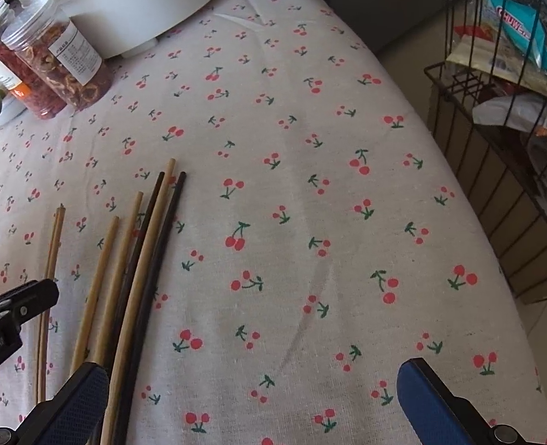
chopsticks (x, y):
(134, 299)
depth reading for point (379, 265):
6.6in
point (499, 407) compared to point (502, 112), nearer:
Point (499, 407)
